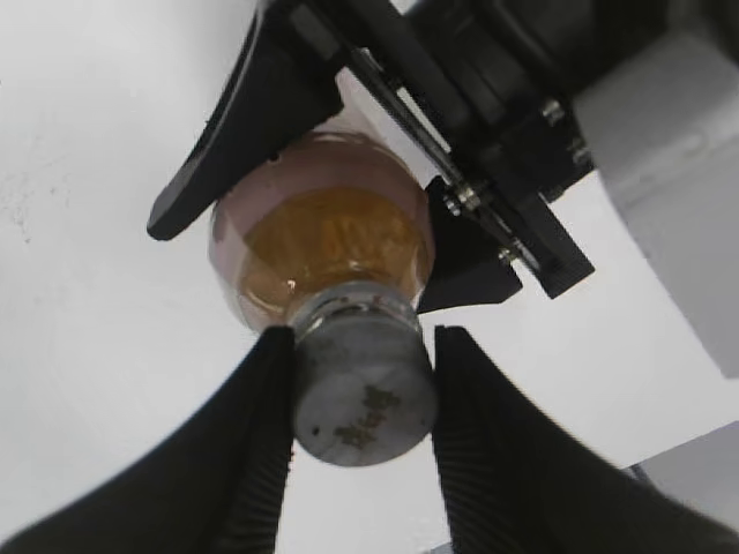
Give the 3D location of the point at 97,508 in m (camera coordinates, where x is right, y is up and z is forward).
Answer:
(-0.030, -0.028, 0.063)

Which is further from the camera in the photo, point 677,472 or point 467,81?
point 677,472

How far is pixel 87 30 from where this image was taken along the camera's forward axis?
0.258m

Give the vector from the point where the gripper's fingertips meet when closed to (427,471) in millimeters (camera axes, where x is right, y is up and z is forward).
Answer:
(45, -145, 328)

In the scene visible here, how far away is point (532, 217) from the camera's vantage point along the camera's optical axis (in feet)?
0.525

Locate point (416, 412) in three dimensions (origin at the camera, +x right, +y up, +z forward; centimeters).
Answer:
(0.8, -2.9, 10.4)

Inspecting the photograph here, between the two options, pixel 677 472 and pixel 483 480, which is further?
pixel 677 472

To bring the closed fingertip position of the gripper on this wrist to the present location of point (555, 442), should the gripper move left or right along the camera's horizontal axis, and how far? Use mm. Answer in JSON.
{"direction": "right", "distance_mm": 26}

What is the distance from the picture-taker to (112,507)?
0.063 metres

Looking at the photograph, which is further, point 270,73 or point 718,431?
point 718,431

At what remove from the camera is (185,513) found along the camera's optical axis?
0.062 metres

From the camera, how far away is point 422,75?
12.4 centimetres

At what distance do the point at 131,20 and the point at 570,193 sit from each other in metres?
0.260

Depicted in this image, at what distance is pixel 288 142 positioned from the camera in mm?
136

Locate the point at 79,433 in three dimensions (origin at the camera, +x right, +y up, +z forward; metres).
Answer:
(-0.184, -0.112, 0.360)

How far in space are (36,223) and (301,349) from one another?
246 millimetres

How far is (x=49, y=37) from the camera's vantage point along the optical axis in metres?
0.256

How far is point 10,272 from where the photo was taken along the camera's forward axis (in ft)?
0.993

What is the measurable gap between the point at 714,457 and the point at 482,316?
29.7 centimetres

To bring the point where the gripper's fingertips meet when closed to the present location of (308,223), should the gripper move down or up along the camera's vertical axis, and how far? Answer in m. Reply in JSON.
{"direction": "up", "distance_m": 0.033}

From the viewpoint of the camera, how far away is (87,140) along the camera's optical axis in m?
0.280

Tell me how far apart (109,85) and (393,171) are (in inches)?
7.49

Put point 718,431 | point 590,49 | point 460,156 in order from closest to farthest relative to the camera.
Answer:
point 590,49
point 460,156
point 718,431

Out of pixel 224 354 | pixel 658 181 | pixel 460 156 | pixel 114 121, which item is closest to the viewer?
pixel 658 181

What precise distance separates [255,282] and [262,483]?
57mm

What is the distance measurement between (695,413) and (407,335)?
1.574ft

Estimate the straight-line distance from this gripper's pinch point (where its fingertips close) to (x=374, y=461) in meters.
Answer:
0.020
